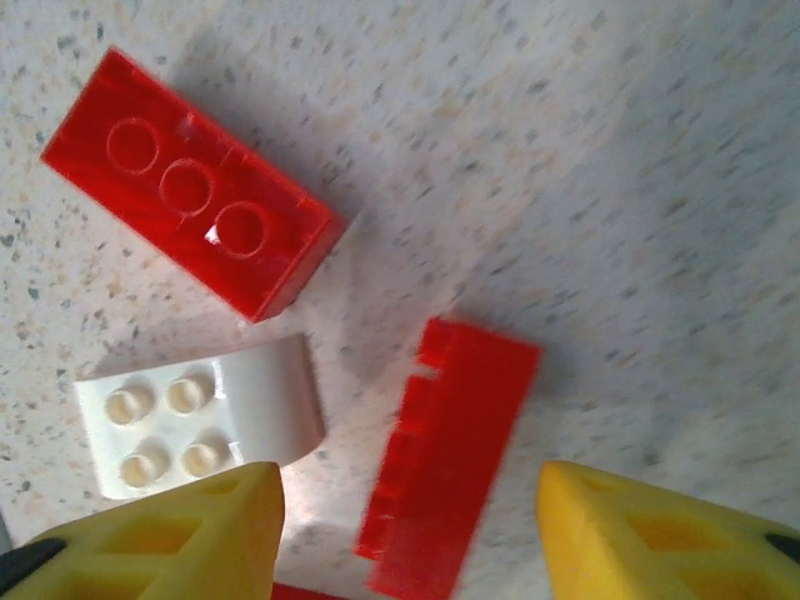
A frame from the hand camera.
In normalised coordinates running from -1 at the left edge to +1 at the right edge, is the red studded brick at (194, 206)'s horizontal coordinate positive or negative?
Negative
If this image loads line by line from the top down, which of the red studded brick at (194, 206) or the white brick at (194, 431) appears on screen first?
The red studded brick
